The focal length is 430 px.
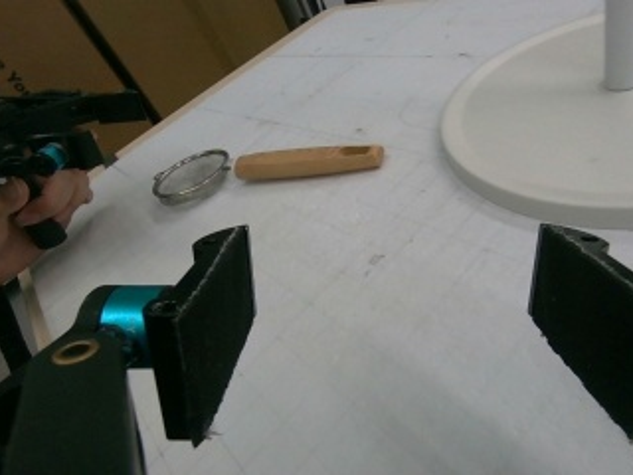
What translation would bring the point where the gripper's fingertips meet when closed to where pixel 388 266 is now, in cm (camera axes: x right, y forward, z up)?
(2.0, 10.8, -0.8)

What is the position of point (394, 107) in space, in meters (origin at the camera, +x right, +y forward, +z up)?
(0.063, 0.341, 0.104)

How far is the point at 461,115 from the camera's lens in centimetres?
26.9

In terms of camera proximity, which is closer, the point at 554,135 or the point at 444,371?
the point at 444,371

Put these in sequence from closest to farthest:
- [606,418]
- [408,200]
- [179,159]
[606,418] < [408,200] < [179,159]

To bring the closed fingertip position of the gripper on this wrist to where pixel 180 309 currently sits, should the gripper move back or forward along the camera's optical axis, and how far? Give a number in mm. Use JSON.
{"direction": "back", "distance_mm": 40}

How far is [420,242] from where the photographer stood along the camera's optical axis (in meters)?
0.222

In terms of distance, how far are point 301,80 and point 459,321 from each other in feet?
1.229

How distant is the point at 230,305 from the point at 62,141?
24.2 cm

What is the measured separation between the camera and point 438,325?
18.2cm

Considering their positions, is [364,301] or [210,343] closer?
[210,343]

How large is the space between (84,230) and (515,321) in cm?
39.3

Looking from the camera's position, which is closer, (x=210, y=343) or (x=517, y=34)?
(x=210, y=343)

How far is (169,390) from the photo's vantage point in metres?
0.072

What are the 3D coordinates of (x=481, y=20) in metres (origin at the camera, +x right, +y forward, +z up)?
(0.159, 0.399, 0.208)

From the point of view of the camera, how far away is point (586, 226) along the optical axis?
184 millimetres

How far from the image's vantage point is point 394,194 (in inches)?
10.21

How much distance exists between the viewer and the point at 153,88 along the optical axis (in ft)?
5.942

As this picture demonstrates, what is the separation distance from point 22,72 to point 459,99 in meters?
1.763

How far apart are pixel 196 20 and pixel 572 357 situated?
2066mm

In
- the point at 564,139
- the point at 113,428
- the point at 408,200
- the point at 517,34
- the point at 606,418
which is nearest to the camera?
the point at 113,428

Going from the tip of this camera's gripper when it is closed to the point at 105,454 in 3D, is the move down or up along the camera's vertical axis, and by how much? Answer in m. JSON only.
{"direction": "down", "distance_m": 0.017}

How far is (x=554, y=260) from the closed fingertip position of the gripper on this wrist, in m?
0.041

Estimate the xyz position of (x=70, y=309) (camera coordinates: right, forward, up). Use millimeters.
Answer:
(-177, 324, -52)

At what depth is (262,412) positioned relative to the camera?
0.188 m

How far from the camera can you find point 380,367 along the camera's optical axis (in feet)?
0.588

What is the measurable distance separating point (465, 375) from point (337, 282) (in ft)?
0.282
